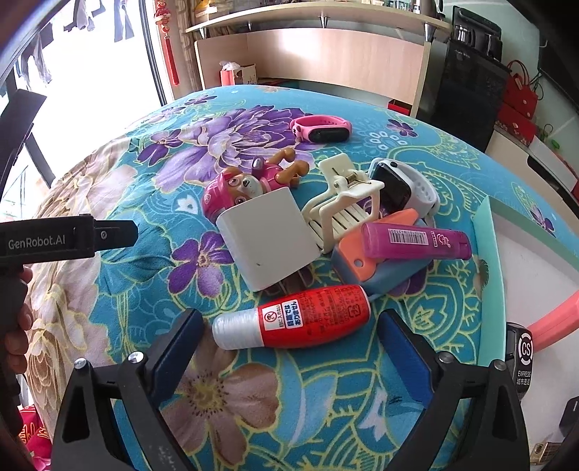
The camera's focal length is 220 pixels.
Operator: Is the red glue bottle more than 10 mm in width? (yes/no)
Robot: yes
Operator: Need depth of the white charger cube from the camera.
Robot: 104 mm
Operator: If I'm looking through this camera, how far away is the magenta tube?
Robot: 106 mm
